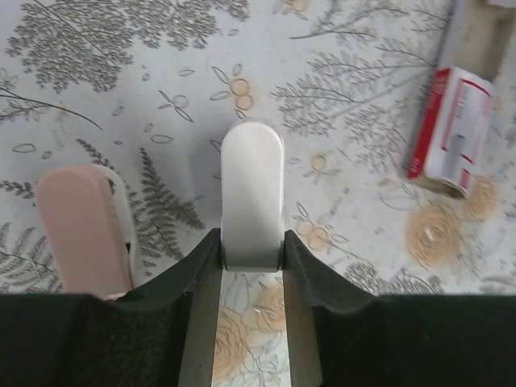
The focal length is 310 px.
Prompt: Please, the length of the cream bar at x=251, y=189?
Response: ~5.3 centimeters

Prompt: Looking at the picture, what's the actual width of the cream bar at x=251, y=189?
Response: ~2.2 centimeters

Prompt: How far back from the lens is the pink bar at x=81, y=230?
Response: ~11.1 centimeters

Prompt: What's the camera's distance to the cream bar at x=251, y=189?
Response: ~11.2 centimeters

